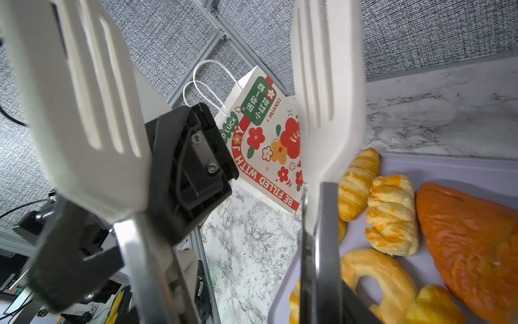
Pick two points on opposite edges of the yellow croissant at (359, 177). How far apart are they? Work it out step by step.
True size ≈ 14.0 cm
Opposite edges: (343, 220), (370, 148)
Size in pixels = √((370 - 343)² + (220 - 148)²) = 77 px
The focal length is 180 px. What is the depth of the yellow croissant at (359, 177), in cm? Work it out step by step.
Depth = focal length · true size / size in pixels = 180 · 14.0 / 77 = 32.7 cm
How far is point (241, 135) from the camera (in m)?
0.38
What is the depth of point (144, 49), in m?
0.68
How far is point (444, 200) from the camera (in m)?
0.23
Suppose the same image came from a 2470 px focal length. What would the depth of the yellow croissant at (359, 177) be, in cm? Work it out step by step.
Depth = focal length · true size / size in pixels = 2470 · 14.0 / 77 = 449.1 cm
